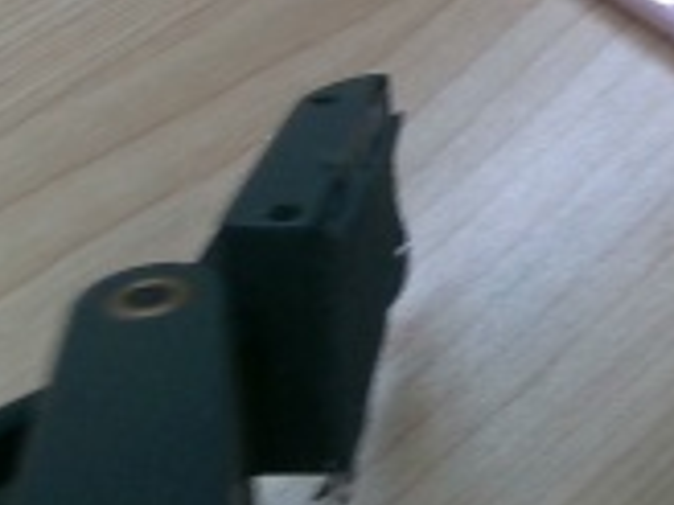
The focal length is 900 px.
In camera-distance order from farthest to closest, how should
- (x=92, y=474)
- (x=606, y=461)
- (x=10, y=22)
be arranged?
1. (x=10, y=22)
2. (x=606, y=461)
3. (x=92, y=474)

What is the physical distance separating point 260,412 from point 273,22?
9.3 cm

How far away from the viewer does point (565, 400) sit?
0.131 meters

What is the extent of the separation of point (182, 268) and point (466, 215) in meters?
0.070

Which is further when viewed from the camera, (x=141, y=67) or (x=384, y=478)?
(x=141, y=67)

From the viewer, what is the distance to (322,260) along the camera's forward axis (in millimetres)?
80

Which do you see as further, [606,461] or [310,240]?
[606,461]

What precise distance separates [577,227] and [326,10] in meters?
0.060

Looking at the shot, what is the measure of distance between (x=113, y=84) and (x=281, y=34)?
2.9 cm

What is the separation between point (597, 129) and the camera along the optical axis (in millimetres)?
145

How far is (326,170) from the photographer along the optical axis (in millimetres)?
88

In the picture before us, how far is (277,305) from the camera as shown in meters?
0.082

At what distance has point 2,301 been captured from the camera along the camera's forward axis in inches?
5.89

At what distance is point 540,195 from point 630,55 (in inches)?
1.26

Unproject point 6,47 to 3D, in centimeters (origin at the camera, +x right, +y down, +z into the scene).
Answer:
(-5.6, -3.6, 16.6)

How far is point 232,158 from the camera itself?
15.3 centimetres

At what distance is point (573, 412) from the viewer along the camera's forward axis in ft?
0.428

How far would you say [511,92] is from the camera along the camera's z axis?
15.0cm

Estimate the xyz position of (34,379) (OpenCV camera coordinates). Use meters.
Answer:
(-0.043, 0.018, 0.145)

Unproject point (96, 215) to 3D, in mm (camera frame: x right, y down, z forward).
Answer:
(-37, -6, 153)

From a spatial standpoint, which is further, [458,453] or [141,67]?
[141,67]

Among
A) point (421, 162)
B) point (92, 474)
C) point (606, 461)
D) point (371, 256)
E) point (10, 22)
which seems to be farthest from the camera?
point (10, 22)
